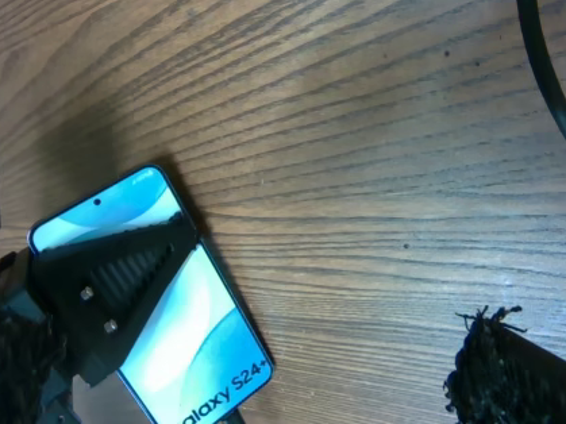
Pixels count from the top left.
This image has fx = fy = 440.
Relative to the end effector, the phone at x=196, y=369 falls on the left.
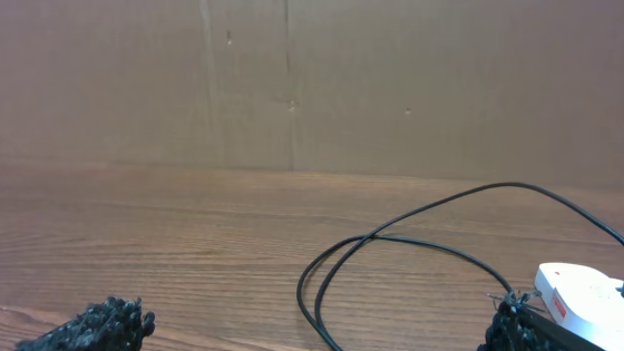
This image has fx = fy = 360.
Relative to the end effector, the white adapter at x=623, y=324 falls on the right.
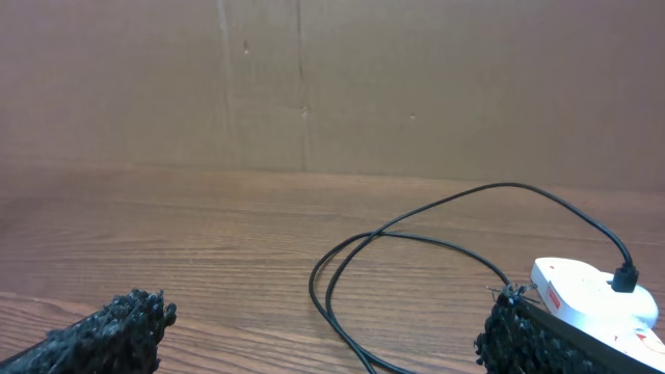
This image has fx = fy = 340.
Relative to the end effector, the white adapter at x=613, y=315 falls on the right.
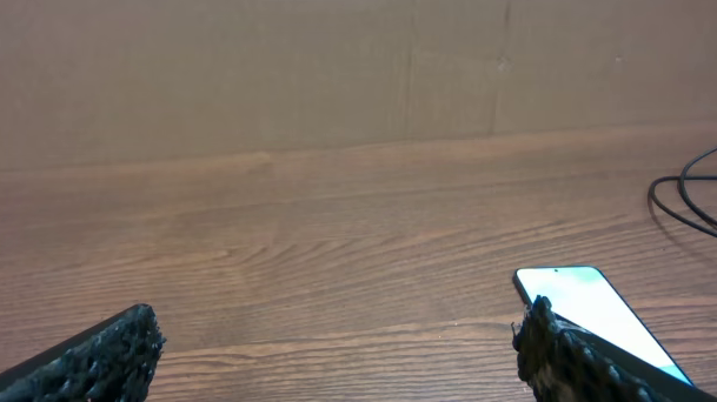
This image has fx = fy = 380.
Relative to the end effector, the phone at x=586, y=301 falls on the right.
